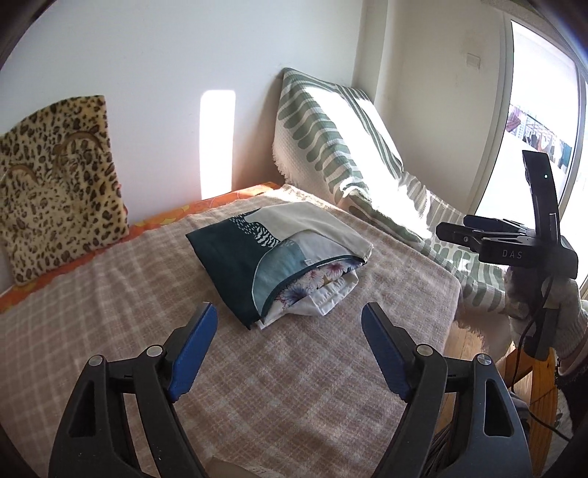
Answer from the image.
[request] Say the depth of point x=200, y=157. Measure in centimeters. Leave out the unit.
[reply] 61.1
[request] Which is closer to the camera if you compare point x=319, y=329 and point x=402, y=186?
[reply] point x=319, y=329
[request] Say which is more distant from the camera: point x=340, y=378 or point x=304, y=145.
[reply] point x=304, y=145
[request] i need the depth for point x=351, y=324
Measure in centimeters. Leave out the unit.
[reply] 31.3
[request] What is the distance between the camera and point x=275, y=389 (centimeters)? Leave out the unit.
[reply] 22.3
[request] what is distance between point x=319, y=329 and point x=351, y=324
Measure in centimeters. Leave out the unit.
[reply] 5.2
[request] Straight-line distance, point x=304, y=145 to point x=200, y=157 (centimeters)? Leave out the unit.
[reply] 33.7
